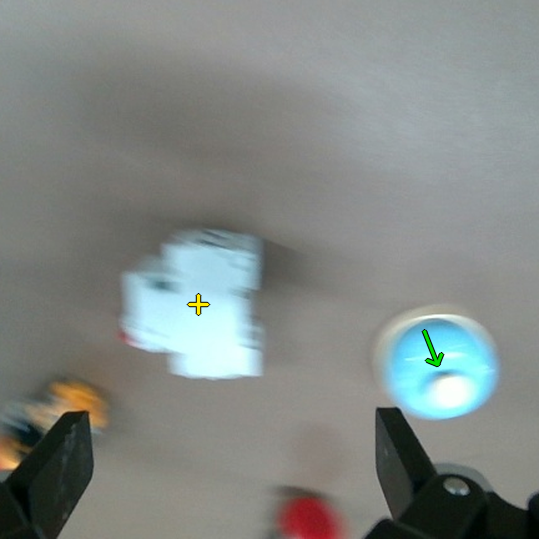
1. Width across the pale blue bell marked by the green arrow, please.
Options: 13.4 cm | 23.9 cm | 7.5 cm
7.5 cm
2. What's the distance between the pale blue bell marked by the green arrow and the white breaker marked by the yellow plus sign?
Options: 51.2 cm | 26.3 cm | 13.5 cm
13.5 cm
